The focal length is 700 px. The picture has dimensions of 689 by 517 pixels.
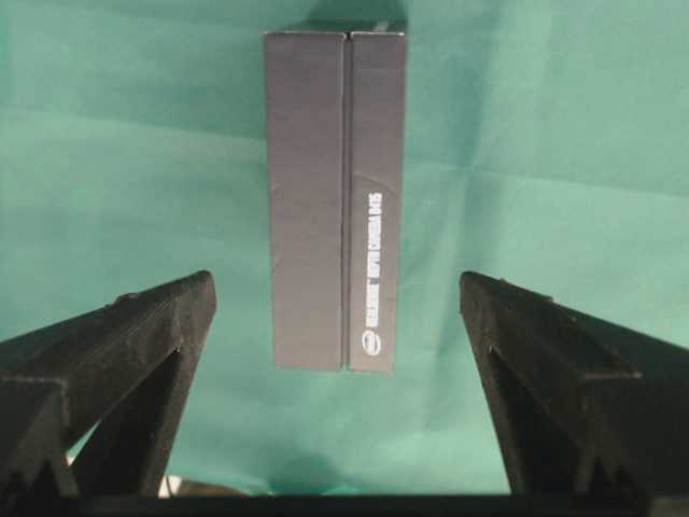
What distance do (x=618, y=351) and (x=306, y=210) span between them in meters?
0.20

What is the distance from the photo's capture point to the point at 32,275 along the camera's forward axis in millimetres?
417

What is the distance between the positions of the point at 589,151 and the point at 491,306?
0.24 meters

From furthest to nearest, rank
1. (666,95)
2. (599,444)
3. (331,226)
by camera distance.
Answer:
1. (666,95)
2. (331,226)
3. (599,444)

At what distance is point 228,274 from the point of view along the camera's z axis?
400 millimetres

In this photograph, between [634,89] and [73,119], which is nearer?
[634,89]

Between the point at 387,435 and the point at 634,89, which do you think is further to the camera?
the point at 387,435

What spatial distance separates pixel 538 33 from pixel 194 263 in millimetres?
220

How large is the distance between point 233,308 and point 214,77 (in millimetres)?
131

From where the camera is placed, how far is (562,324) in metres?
0.12

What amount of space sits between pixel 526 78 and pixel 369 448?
0.774 feet

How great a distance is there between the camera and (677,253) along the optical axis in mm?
365

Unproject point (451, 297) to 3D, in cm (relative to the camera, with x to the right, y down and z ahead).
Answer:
(6.2, 1.7, 39.0)

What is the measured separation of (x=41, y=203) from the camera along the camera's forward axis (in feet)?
1.31

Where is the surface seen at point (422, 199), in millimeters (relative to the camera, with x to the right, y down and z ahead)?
(44, -36, 371)

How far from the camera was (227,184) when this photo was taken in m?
0.38

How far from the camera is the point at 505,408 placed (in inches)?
5.25

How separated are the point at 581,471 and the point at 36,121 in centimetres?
36.1

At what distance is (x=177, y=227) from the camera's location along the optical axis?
394 mm

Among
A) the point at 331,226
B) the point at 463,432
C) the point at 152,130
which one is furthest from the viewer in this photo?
the point at 463,432

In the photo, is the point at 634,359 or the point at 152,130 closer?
the point at 634,359

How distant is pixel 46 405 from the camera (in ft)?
0.28

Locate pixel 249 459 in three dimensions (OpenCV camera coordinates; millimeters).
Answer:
(-58, 122, 447)
